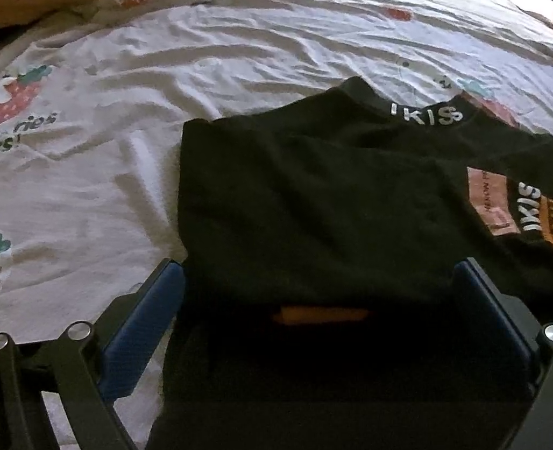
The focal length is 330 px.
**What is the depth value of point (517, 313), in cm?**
It's about 7.1 cm away.

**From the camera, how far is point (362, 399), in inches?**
Maybe 5.7 in.

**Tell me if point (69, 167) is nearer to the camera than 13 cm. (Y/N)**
N.

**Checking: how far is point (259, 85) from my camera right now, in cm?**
Depth: 30.9 cm.

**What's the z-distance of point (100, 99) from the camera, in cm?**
That's 28.9 cm.

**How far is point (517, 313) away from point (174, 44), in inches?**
16.6 in

